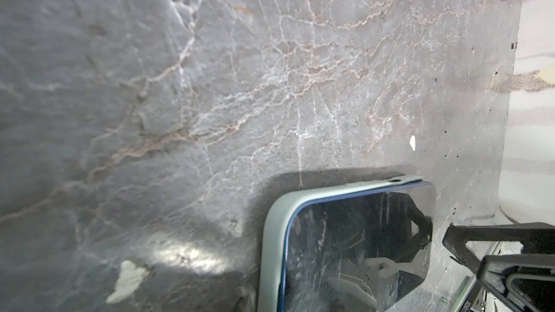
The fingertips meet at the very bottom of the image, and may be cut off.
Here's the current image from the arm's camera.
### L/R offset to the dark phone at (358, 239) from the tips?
3.4 cm right

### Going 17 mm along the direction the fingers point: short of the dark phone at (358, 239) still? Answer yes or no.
yes

